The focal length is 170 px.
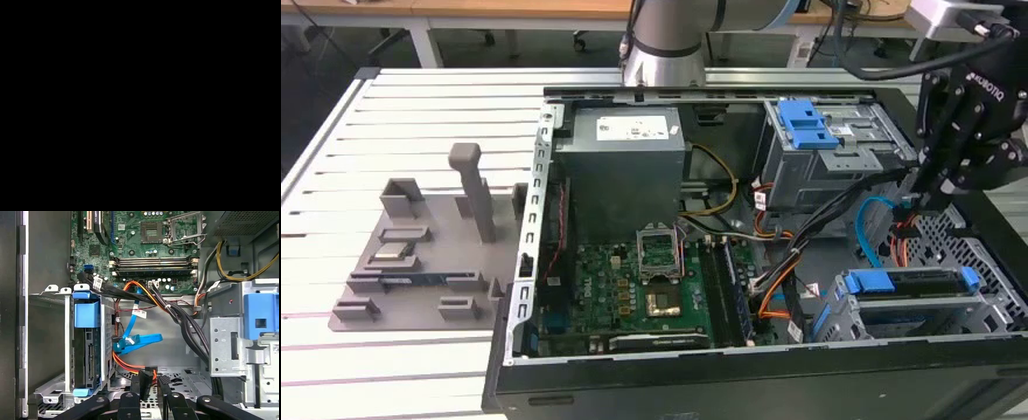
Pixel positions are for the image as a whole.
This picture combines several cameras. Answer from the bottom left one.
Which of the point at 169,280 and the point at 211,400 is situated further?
the point at 169,280

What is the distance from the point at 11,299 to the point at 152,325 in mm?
233

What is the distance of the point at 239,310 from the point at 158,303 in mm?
115

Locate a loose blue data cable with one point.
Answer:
(136, 339)

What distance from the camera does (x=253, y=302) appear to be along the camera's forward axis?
0.167 m

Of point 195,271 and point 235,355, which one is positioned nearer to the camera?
point 235,355

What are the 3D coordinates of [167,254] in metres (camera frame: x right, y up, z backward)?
(0.054, 0.120, -0.326)

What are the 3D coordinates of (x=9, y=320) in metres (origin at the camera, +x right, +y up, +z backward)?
(-0.132, -0.003, -0.175)

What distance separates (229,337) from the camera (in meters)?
0.176

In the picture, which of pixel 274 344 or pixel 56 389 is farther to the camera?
pixel 56 389

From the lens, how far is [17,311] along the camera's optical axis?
17.8 centimetres

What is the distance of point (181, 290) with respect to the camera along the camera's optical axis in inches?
12.74

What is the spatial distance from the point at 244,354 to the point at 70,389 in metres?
0.189

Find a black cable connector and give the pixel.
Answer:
(148, 378)

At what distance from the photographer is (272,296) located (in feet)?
0.544

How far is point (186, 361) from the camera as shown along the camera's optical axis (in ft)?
1.101

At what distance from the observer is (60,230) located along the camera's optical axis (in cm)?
29.6

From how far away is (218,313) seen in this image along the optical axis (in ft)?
0.789

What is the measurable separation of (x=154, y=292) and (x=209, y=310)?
0.292 ft

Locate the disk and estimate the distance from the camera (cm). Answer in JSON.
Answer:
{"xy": [89, 354], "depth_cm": 19.2}
